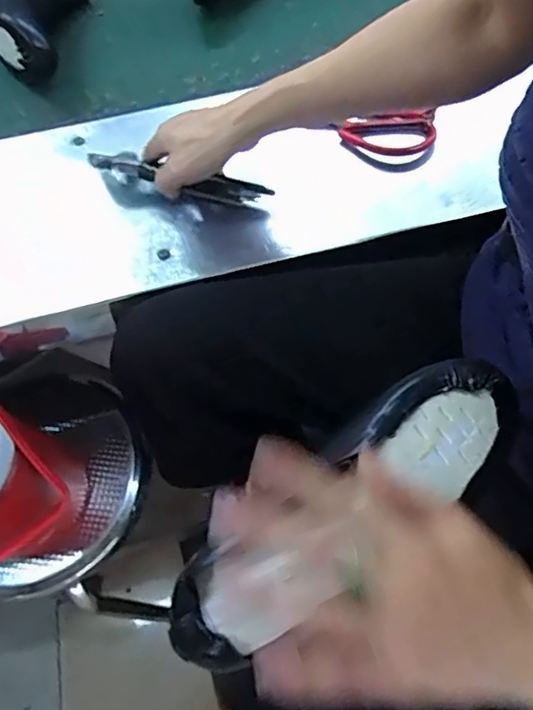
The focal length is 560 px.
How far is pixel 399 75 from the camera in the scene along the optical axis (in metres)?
0.39

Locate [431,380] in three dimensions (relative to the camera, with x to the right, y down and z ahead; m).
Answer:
(0.104, 0.015, 0.344)

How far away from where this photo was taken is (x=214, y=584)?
1.002 ft

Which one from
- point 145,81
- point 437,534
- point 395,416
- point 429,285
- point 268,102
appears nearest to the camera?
point 437,534

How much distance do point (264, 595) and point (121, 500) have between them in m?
0.49

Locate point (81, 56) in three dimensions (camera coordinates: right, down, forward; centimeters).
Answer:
(-21.9, -35.7, 66.5)

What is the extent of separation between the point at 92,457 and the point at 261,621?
50.3 centimetres

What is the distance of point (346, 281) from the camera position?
1.725 feet

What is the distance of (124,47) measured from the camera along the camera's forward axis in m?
0.69

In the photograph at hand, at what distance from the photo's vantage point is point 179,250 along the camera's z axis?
1.766 feet

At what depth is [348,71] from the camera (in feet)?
1.31

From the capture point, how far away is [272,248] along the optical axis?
0.54m

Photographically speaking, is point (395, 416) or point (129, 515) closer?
point (395, 416)

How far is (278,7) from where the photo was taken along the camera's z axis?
69.4 cm

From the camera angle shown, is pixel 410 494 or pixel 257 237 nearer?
pixel 410 494

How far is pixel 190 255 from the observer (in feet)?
1.77

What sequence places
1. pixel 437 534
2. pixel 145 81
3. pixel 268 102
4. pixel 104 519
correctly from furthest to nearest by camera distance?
pixel 104 519
pixel 145 81
pixel 268 102
pixel 437 534

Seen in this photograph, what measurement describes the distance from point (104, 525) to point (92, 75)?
1.783 feet

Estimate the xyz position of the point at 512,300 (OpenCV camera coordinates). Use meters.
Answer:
(0.183, -0.041, 0.395)

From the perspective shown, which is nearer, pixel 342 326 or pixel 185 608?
pixel 185 608

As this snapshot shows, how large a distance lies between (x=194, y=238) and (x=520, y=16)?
0.33 meters

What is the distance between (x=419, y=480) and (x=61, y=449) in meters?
0.55

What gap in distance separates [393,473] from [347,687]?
0.10m
